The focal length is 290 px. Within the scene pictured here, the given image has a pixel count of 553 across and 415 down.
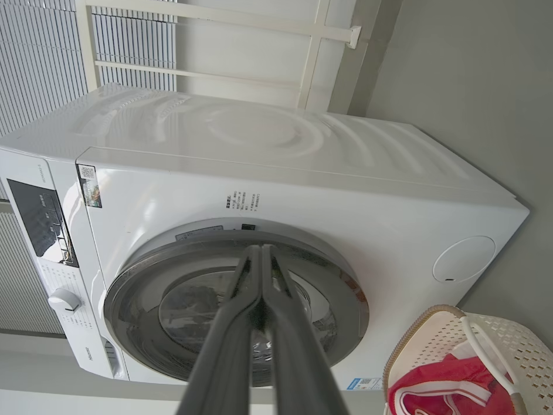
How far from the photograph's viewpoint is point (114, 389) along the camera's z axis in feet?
5.691

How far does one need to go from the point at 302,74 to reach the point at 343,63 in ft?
0.515

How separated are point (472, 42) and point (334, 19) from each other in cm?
57.2

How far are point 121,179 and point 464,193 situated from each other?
0.500 meters

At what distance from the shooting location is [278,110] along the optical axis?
0.662 meters

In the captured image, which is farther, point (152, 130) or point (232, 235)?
point (152, 130)

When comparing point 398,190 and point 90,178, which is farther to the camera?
point 398,190

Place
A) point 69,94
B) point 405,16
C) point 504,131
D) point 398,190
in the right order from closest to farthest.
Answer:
point 398,190, point 504,131, point 405,16, point 69,94

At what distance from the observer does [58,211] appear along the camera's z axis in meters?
0.394

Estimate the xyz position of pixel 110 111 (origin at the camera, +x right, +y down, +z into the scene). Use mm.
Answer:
(-305, -175, 499)

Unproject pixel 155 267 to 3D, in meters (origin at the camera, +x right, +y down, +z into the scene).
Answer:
(-0.176, 0.088, 0.401)

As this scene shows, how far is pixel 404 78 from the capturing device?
878 millimetres

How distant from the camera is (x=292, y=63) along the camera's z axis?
43.34 inches

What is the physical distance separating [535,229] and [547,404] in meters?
0.254

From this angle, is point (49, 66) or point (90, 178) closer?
point (90, 178)

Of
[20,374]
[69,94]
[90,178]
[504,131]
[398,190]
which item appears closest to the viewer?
[90,178]

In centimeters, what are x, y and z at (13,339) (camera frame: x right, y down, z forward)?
(-188.7, 95.3, 184.6)

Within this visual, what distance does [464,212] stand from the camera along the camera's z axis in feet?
1.467

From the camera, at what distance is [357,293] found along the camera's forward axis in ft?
1.488

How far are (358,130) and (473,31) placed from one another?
1.031 ft

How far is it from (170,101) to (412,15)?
746 millimetres

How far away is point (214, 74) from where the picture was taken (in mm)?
1081

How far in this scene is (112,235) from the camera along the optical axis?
417 millimetres
